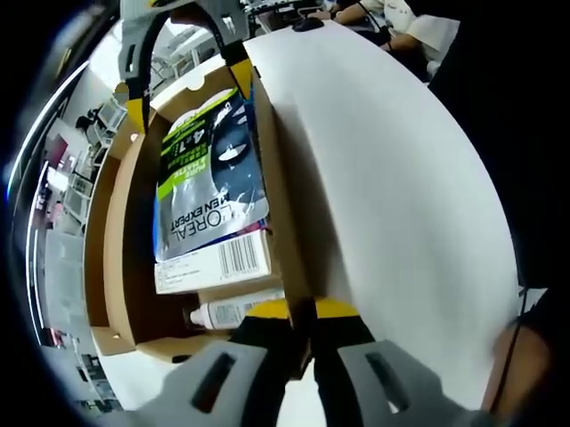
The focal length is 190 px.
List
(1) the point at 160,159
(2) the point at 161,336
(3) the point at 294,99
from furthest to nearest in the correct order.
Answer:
(3) the point at 294,99, (1) the point at 160,159, (2) the point at 161,336

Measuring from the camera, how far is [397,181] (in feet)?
0.58

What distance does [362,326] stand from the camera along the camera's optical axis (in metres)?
0.07

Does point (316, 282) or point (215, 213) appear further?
point (316, 282)

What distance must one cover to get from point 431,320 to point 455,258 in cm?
6.8

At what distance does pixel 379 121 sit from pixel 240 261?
0.23 m

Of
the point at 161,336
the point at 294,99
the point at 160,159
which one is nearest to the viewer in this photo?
the point at 161,336

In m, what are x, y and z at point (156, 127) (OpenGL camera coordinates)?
(-0.197, 0.120, -0.183)

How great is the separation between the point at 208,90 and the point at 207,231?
0.19 m

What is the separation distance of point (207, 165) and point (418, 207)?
207mm

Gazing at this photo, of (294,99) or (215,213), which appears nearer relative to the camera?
(215,213)

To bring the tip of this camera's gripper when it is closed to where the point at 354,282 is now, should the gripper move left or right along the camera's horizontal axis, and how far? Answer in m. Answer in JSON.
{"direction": "right", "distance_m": 0.053}

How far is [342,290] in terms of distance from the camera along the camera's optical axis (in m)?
0.16

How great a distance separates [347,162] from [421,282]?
0.15 m

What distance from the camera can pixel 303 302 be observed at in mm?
113

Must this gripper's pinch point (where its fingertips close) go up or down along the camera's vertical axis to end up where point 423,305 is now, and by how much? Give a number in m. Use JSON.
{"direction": "down", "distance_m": 0.038}

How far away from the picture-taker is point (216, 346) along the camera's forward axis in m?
0.05

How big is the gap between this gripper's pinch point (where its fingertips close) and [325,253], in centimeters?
5.8

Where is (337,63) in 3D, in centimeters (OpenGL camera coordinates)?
(7.1, 28.2, -26.1)

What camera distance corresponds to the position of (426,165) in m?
0.17

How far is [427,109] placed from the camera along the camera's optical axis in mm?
195

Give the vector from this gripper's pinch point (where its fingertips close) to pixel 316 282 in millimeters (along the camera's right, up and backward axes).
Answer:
(19, -13, -41)

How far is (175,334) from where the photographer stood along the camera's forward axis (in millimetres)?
132

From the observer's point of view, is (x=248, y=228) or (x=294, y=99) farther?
(x=294, y=99)

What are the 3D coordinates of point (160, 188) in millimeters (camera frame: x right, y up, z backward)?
(-146, 28, -158)

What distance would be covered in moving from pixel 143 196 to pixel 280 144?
177mm

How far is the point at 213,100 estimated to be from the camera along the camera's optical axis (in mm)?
180
